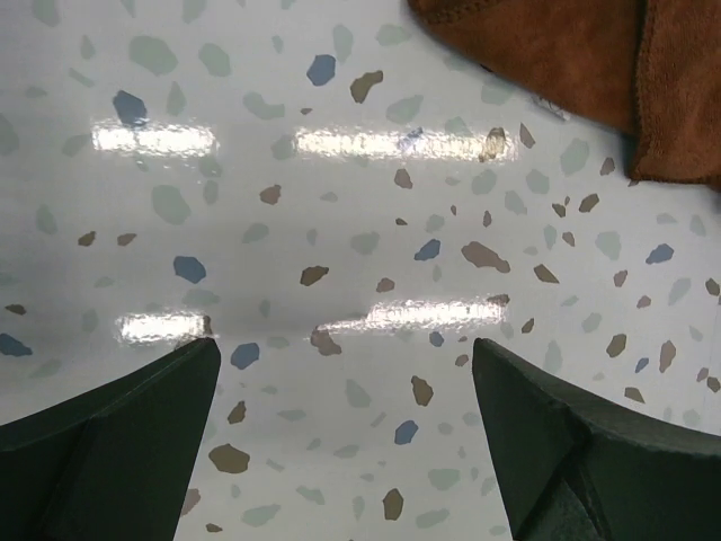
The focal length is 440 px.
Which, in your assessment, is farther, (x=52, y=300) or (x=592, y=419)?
(x=52, y=300)

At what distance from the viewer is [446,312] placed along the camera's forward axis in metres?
0.242

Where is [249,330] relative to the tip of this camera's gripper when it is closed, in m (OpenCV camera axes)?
(-0.051, 0.004, 0.073)

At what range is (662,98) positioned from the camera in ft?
0.707

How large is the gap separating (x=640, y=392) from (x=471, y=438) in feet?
0.384

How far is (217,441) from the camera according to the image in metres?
0.228

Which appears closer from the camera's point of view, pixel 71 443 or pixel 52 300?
pixel 71 443

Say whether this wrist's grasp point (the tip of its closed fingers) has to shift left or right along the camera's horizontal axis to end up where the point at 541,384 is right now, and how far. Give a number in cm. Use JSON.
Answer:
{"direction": "right", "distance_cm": 4.8}

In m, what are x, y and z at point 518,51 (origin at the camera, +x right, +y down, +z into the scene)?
(0.074, -0.109, 0.213)

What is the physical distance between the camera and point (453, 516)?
26.5cm

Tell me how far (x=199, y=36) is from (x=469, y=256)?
0.169 metres

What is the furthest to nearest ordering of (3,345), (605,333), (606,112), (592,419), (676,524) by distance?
(605,333) > (606,112) > (3,345) > (592,419) > (676,524)

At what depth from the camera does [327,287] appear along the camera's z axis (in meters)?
0.226

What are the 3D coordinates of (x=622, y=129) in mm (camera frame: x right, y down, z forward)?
(139, -79, 236)

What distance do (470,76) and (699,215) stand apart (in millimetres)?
169

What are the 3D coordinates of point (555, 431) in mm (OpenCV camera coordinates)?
(37, 31, 86)

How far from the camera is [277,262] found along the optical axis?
21.9 cm

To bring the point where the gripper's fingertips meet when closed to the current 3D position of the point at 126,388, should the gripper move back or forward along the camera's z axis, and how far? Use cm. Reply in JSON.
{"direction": "back", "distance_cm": 5.1}

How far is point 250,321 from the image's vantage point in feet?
0.725

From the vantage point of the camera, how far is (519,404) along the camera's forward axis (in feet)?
0.343

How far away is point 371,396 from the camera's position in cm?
24.1

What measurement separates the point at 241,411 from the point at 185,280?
74mm

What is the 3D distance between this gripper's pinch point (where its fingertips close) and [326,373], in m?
0.091

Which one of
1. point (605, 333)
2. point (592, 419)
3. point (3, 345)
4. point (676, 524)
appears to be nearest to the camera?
point (676, 524)

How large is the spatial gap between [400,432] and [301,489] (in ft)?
0.207

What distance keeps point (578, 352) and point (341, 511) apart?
0.168m

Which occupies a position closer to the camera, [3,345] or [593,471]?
[593,471]
